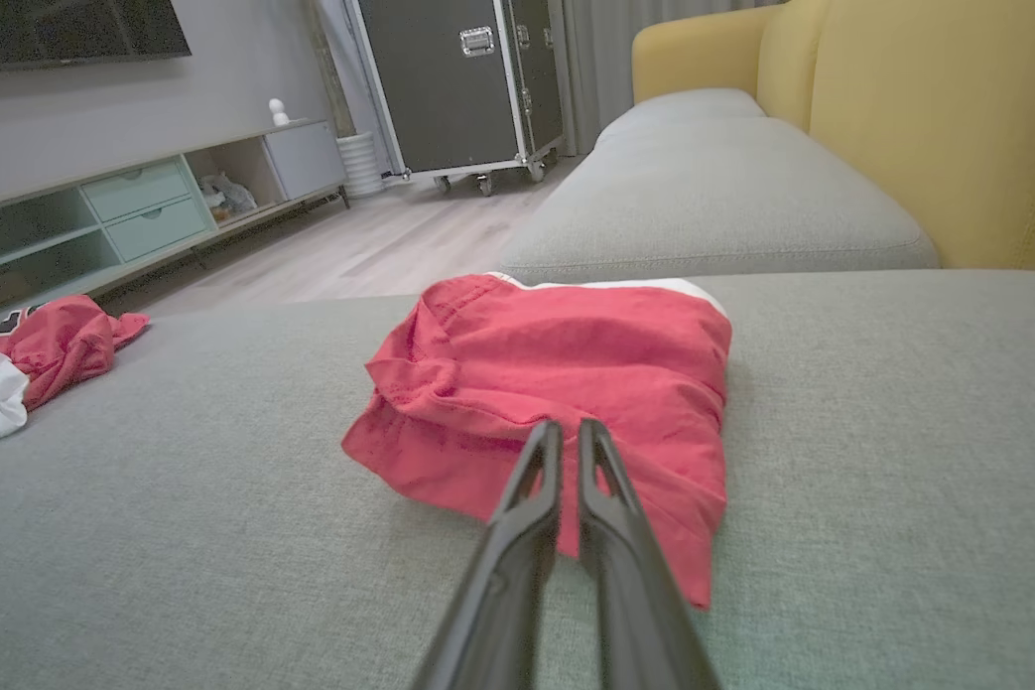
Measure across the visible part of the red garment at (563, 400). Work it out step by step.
Actual size ≈ 16.1 cm
Endpoints: (389, 335), (724, 461)
Size in pixels = √((724 - 389)² + (461 - 335)²) = 358 px
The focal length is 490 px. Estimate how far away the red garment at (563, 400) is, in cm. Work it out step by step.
Distance = focal length × actual size / size in pixels = 490 × 16.1 / 358 = 22.0 cm
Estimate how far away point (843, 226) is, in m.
0.57
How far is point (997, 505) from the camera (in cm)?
18.6
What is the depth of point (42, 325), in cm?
41.2
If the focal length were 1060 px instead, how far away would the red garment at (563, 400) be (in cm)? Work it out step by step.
Distance = focal length × actual size / size in pixels = 1060 × 16.1 / 358 = 47.7 cm
